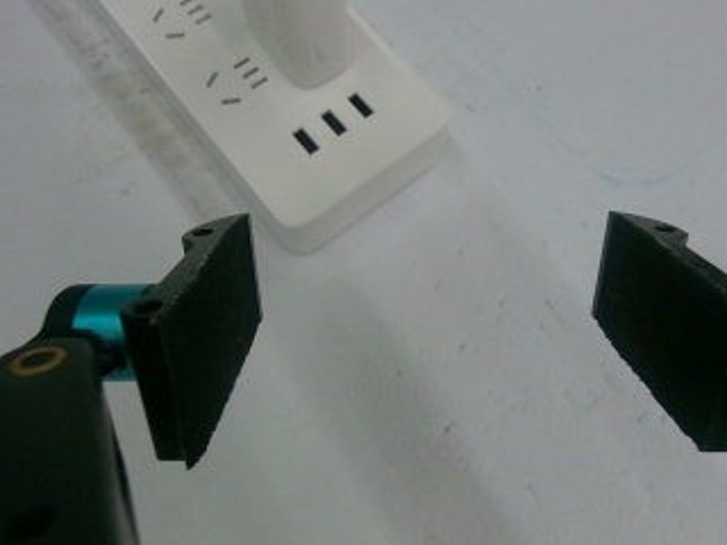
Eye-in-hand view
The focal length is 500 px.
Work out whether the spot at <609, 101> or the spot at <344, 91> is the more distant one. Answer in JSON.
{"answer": "spot at <609, 101>"}
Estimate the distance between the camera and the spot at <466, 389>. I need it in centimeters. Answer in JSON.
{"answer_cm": 19.9}
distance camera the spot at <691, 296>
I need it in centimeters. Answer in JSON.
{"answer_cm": 8.2}
